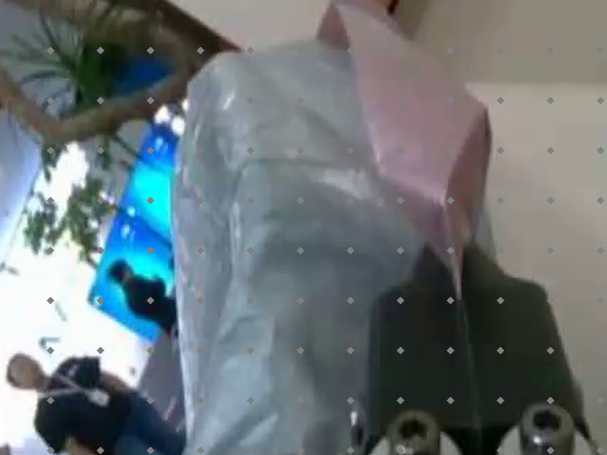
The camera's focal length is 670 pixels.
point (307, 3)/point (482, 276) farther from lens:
Point (307, 3)
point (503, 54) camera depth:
383 mm
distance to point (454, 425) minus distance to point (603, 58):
-276 mm
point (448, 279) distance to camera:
122 mm
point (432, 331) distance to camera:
111 mm
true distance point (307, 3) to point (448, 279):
698 mm
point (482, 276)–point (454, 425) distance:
34 mm
